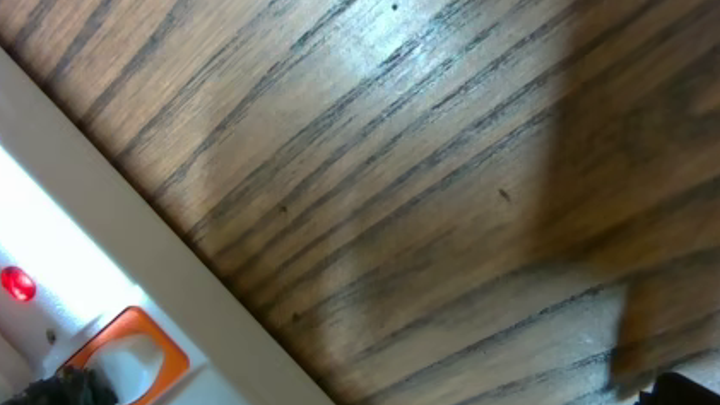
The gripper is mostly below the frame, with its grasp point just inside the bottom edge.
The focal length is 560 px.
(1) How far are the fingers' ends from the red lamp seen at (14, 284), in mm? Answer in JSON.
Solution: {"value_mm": 66}
